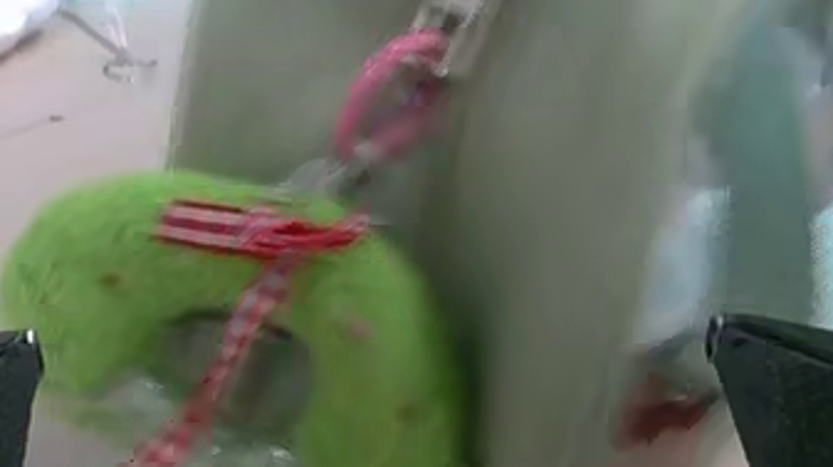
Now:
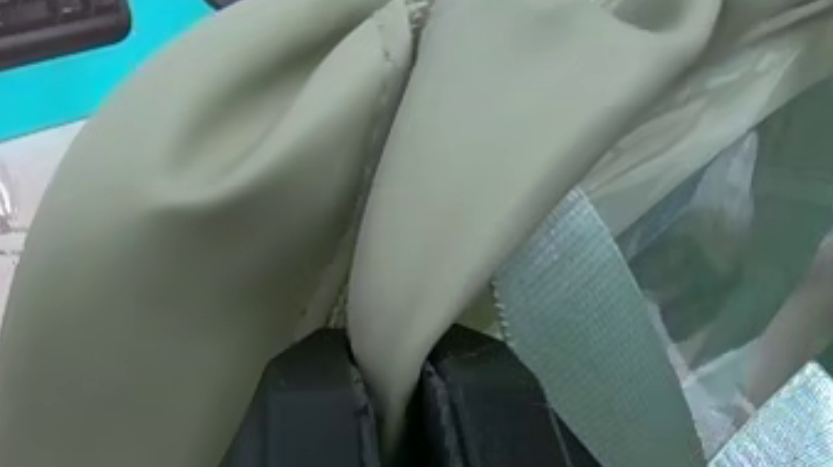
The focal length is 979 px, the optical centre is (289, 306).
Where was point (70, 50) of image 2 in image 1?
out of view
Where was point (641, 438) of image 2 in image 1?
[734, 127]
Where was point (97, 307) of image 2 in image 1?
out of view
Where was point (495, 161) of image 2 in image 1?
out of view
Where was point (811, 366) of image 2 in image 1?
out of view
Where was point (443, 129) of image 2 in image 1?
out of view
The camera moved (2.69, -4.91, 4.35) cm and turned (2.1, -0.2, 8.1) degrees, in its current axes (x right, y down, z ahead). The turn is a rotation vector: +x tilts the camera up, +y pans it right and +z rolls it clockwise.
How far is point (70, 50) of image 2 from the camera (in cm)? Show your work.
Same point in image 1: out of view, so can't triangulate
Depth ≈ 44.0 cm
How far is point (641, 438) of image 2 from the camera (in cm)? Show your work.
Same point in image 1: (734, 127)
Lens distortion: small
With the camera's turn undone = (734, 127) rotated by (-2.1, 0.2, -8.1) degrees = (708, 103)
Parallax in y = 103 - 438 = -335 px
Pixels from centre = 103 - 306 = -203 px
Depth = (focal length · move down - pixels from centre · move ahead) / parallax = (979 · (-4.91) - (-203) · 4.35) / (-335) = (-4806.89 - (-883.05)) / (-335) = -3923.84 / (-335) = 11.7 cm
